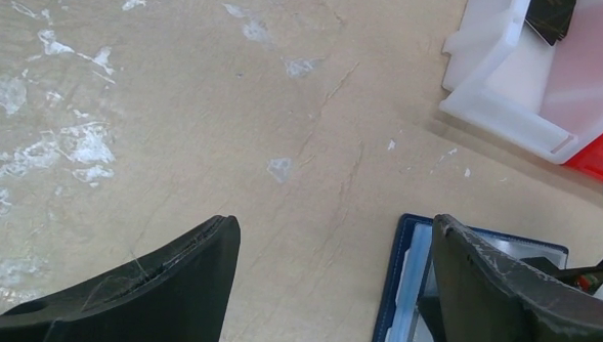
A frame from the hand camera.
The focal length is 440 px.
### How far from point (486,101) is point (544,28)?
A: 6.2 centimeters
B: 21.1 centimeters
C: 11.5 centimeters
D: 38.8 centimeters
C

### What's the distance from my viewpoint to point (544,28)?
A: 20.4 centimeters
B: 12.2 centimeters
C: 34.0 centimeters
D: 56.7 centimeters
C

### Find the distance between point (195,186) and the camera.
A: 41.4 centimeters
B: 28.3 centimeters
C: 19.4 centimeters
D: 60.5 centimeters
B

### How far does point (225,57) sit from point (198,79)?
2.2 centimeters.

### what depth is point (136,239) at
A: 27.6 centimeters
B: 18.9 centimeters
A

